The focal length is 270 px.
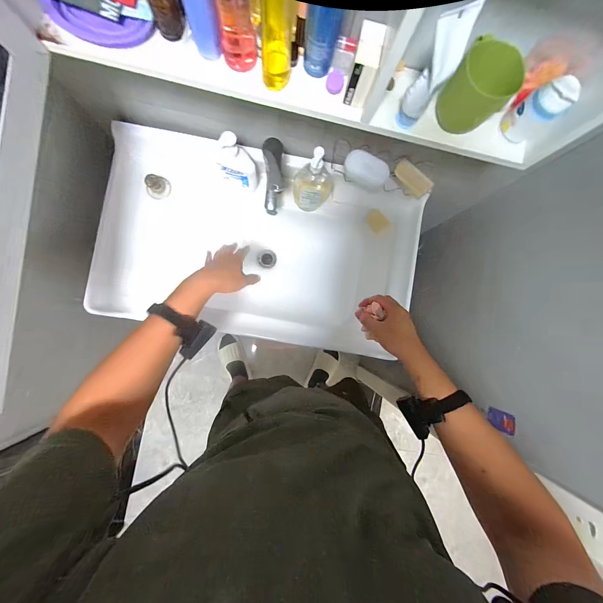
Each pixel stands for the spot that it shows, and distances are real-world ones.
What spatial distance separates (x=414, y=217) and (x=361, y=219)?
0.439 ft

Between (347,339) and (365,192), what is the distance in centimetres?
39.9

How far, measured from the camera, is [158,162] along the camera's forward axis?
27.85 inches

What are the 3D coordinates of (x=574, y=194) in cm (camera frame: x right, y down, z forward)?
(57.2, -22.5, 57.3)

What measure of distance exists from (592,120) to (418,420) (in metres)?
0.462

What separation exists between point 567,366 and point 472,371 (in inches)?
10.52

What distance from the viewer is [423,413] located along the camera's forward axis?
444 mm

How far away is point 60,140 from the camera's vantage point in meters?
0.623

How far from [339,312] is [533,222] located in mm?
529

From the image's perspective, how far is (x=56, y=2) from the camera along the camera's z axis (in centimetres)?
34.8

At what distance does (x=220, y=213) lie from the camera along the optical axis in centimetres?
80.2

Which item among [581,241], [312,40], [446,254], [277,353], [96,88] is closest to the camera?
[312,40]

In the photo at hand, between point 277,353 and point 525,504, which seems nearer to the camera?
point 525,504

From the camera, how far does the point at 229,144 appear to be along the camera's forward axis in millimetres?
573

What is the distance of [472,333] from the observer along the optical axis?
0.811 metres

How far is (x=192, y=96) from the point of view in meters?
0.595

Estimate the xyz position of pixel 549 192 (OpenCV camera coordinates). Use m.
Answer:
(0.572, -0.250, 0.629)

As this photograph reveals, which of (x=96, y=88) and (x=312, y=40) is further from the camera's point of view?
(x=96, y=88)

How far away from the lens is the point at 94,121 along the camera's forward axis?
0.668m

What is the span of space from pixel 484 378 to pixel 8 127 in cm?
103.5

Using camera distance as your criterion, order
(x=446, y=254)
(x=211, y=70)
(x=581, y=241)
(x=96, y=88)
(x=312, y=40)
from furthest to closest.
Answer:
(x=446, y=254)
(x=96, y=88)
(x=581, y=241)
(x=211, y=70)
(x=312, y=40)

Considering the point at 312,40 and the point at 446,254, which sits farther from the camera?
the point at 446,254

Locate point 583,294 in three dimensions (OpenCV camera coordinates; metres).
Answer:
(0.540, -0.013, 0.522)
